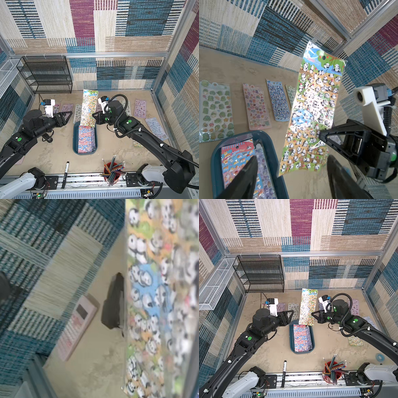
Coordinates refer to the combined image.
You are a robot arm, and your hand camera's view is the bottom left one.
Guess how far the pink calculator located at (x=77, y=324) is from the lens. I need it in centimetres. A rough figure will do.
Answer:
Depth: 65 cm.
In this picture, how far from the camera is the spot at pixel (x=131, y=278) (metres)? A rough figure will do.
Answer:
Its depth is about 0.14 m.
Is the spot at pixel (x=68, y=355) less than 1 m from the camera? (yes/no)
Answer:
Yes
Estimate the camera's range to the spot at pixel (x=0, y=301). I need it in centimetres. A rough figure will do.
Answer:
Estimated at 21 cm.
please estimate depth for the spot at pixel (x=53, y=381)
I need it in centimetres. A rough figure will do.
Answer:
Somewhere near 66 cm.
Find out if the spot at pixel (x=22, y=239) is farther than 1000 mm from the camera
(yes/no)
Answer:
No
